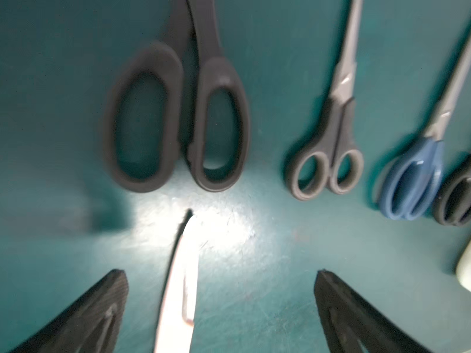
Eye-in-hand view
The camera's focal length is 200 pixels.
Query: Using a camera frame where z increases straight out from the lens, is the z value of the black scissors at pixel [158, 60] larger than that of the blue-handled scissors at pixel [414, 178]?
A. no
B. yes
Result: A
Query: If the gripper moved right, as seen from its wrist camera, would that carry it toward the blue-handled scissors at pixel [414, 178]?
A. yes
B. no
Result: A
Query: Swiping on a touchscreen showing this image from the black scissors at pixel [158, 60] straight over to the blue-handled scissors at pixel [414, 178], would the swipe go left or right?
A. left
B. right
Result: B
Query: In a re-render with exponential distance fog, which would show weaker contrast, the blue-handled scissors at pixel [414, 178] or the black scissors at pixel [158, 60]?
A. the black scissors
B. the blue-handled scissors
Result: B
